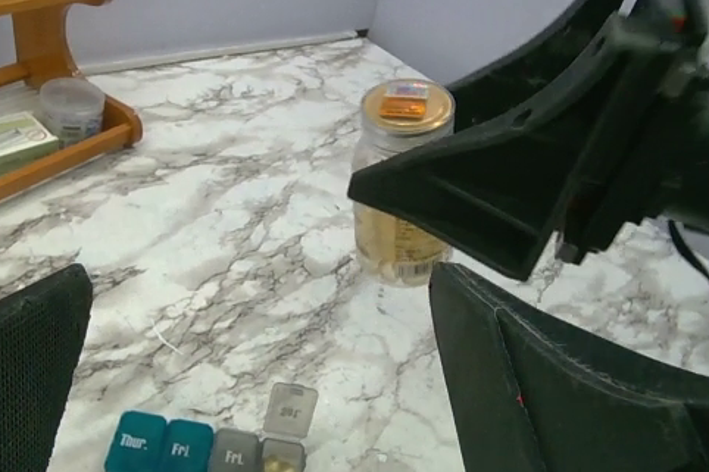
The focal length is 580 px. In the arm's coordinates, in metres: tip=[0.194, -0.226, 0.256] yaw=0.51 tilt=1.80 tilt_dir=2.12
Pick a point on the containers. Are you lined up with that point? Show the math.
Containers: pixel (212, 459)
Where the gripper would land if lowered straight down: below the image
Offset right in the image ≈ 0.002 m
Offset up in the image ≈ 0.071 m
Image right, in the arm's axes = (cos(yaw), sin(yaw)) = (cos(0.51), sin(0.51)) = (0.873, 0.488)
Image up, in the arm's axes = (-sin(yaw), cos(yaw)) = (-0.488, 0.873)
Move = offset right × image right + offset up × image up = 0.002 × (0.873, 0.488) + 0.071 × (-0.488, 0.873) = (-0.033, 0.063) m
New position = tip + move = (0.194, -0.226) + (-0.033, 0.063) = (0.161, -0.163) m
Distance to move = √((-0.033)² + 0.063²) = 0.071 m
Lined up (within 0.02 m)? 0.071 ≥ 0.02, so no
